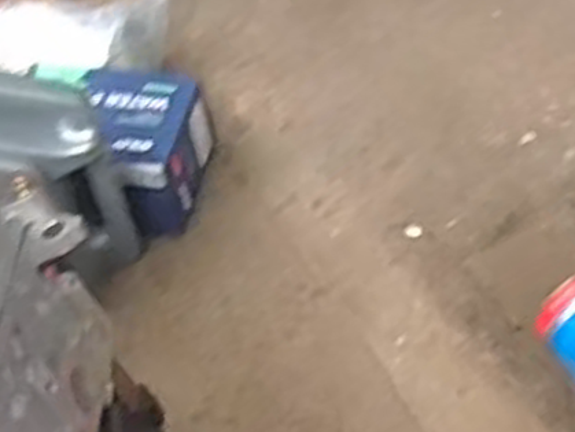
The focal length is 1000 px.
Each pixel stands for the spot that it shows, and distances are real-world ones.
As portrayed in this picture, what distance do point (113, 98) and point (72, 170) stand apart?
0.180 metres

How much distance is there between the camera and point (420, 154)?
1.158 meters

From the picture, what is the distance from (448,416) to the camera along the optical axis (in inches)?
37.89

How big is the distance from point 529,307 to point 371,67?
408mm

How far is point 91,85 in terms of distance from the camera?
1185 mm

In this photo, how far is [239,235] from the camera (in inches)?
45.66

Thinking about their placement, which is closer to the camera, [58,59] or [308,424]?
[308,424]

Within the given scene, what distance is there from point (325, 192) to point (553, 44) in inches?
13.94

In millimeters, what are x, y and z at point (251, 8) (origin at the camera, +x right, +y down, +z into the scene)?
(-50, -290, 1391)

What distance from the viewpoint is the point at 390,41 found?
1.316m

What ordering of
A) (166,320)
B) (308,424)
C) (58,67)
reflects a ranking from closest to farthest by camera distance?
(308,424), (166,320), (58,67)

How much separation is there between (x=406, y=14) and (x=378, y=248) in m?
0.427

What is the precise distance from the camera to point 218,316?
109.0 cm

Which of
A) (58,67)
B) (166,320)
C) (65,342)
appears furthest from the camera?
(58,67)

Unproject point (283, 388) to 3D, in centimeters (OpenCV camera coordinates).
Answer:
(-0.4, 17.5, 101.9)

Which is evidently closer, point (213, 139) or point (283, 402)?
point (283, 402)

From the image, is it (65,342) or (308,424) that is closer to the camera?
(65,342)

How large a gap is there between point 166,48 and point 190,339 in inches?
17.29

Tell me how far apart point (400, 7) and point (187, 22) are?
0.963 ft

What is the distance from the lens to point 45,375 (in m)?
0.517

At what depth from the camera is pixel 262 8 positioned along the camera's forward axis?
1393 mm

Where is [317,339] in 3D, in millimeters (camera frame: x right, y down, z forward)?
(32, 129, 1047)

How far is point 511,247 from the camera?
1.066 metres
